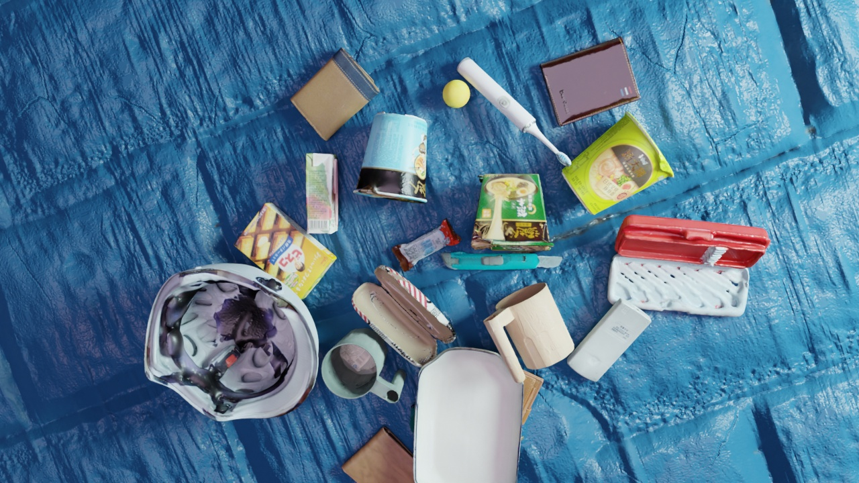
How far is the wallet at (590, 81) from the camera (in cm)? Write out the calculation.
Edges: (549, 96), (631, 68)
True size across the view ≈ 12.7 cm
Apparent size = √((631 - 549)² + (96 - 68)²) = 87 px
Focal length ≈ 620 px
Depth = focal length · true size / apparent size = 620 · 12.7 / 87 = 90.5 cm
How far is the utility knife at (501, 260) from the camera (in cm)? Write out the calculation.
Edges: (443, 260), (561, 260)
True size across the view ≈ 18.1 cm
Apparent size = 561 - 443 = 118 px
Depth = focal length · true size / apparent size = 620 · 18.1 / 118 = 95.1 cm
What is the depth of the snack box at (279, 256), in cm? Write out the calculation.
Edges: (249, 222), (320, 279)
True size across the view ≈ 14.4 cm
Apparent size = √((320 - 249)² + (279 - 222)²) = 91 px
Depth = focal length · true size / apparent size = 620 · 14.4 / 91 = 98.1 cm
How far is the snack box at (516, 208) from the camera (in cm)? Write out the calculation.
Edges: (470, 243), (552, 243)
True size across the view ≈ 11.8 cm
Apparent size = 552 - 470 = 82 px
Depth = focal length · true size / apparent size = 620 · 11.8 / 82 = 89.2 cm
